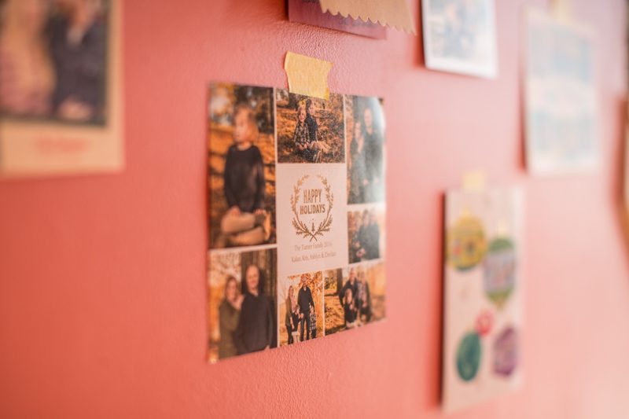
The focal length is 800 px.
Q: The card with photo of people at pixel (292, 217): how long?
A: 132 millimetres
Q: From where this photo was taken, how far away is the card with photo of people at pixel (292, 217)?
A: 428 millimetres
